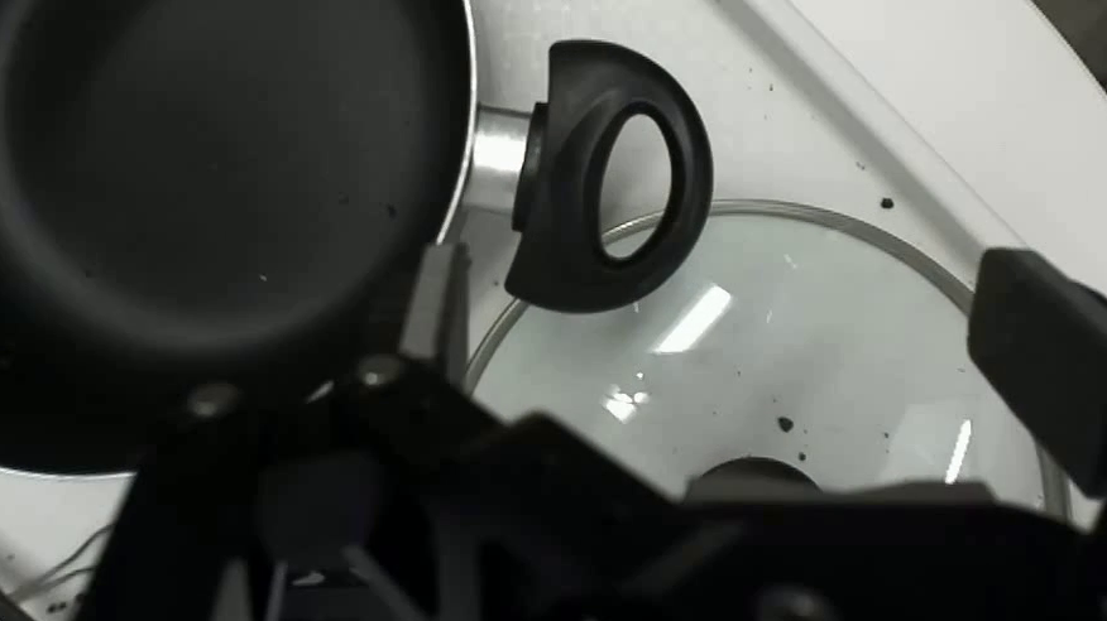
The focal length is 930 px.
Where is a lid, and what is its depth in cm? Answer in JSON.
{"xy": [819, 323], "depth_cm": 37.9}
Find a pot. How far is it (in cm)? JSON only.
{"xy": [212, 96], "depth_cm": 40.0}
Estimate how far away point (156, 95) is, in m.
0.401
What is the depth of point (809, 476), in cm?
37.8
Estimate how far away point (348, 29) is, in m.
0.396
